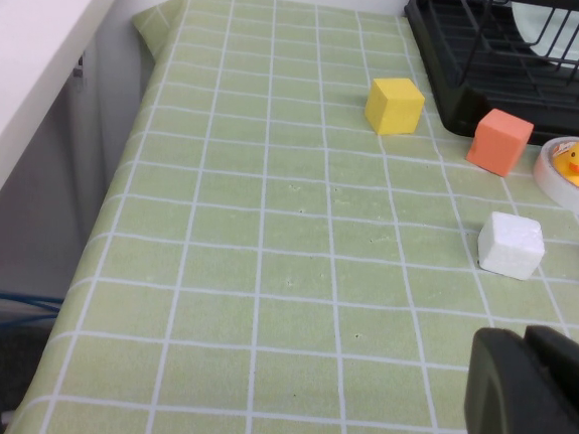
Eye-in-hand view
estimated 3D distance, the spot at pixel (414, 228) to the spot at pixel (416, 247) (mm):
21
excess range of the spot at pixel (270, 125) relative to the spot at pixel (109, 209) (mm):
112
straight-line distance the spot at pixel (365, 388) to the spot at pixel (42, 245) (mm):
888
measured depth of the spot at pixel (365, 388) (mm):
344
